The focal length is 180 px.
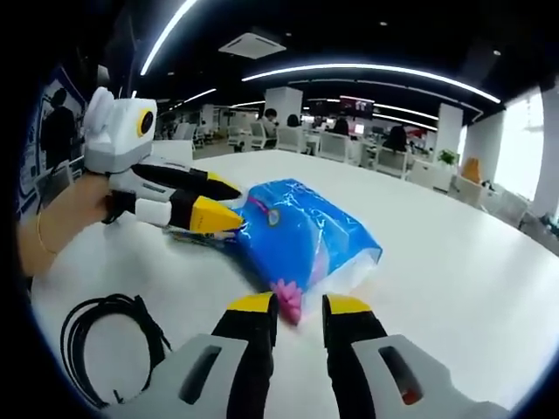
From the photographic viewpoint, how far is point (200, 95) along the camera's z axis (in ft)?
14.084

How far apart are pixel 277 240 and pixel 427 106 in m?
5.981

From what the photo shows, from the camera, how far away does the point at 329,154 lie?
260.7cm

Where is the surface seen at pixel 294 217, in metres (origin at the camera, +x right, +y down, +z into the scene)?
(-0.002, 0.005, 0.163)

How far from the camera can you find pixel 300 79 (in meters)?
4.603

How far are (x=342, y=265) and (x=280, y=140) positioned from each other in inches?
128.97

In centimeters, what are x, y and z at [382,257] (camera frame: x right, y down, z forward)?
(11.9, 6.3, 23.9)

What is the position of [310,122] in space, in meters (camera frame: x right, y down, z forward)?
(0.273, -1.881, 3.569)

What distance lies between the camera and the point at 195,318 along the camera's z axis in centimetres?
12.8

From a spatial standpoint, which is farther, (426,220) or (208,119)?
(208,119)

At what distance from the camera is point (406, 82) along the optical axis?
3321mm

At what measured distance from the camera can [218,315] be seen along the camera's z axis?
0.138 metres

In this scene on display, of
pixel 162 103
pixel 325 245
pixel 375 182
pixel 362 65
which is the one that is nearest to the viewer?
pixel 325 245

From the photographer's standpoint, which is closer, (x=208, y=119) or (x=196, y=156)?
(x=196, y=156)

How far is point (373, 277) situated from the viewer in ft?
0.665

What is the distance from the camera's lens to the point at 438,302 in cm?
15.6

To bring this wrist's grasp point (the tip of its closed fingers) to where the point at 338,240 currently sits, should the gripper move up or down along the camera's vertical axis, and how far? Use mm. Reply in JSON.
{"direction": "up", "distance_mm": 33}

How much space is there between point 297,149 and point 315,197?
3.047m

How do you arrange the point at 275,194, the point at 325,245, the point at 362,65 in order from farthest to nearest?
the point at 362,65 > the point at 275,194 > the point at 325,245

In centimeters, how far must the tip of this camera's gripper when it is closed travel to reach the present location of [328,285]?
1.9

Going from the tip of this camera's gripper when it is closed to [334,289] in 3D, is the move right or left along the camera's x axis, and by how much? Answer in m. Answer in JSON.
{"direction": "right", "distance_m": 0.022}

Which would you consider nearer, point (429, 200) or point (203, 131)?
point (429, 200)

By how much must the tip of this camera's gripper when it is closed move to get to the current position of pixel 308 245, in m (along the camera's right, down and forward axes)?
(-0.003, -0.030, 0.013)

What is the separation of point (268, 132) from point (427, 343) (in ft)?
11.817

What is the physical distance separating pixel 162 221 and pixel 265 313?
87 mm

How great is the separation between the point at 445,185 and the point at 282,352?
3532 millimetres

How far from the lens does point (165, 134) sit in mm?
4140
